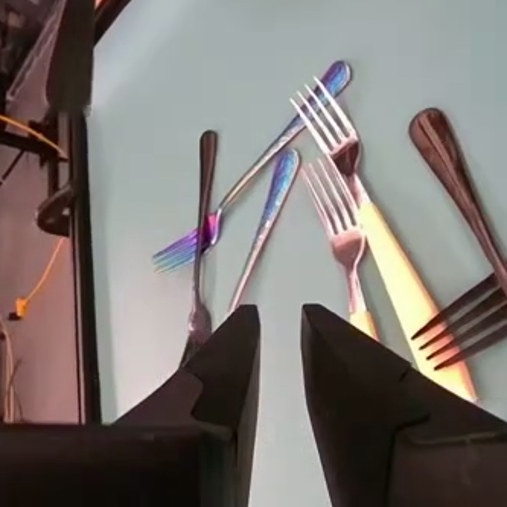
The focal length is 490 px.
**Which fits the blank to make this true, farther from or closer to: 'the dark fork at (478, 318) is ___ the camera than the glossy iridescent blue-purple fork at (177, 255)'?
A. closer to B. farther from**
A. closer to

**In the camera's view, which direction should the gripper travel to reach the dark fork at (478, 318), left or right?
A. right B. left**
A. right

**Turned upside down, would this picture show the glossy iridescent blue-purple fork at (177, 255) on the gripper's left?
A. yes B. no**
B. no

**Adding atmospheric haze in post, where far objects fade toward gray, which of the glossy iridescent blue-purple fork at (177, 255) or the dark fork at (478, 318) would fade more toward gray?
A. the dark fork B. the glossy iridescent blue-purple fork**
B. the glossy iridescent blue-purple fork

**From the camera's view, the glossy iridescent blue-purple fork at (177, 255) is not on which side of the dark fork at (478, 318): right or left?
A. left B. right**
B. right

